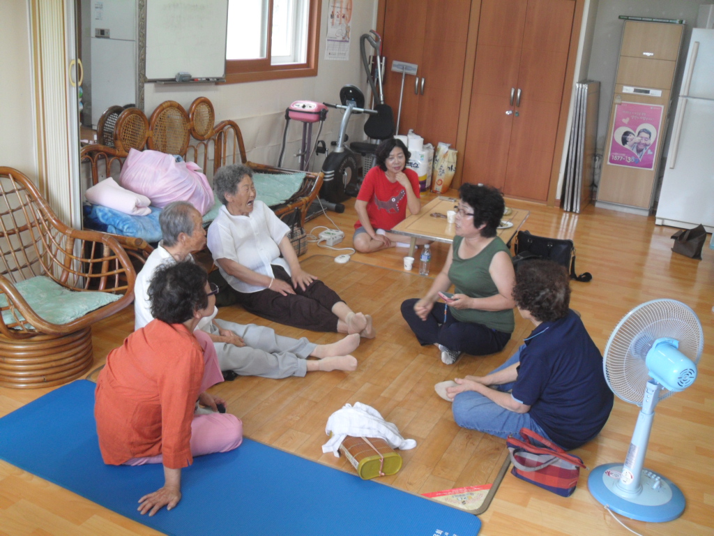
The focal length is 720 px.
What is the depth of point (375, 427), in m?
2.776
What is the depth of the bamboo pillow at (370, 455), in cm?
272.5
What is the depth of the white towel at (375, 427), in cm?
284.7
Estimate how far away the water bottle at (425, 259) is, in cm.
478.7
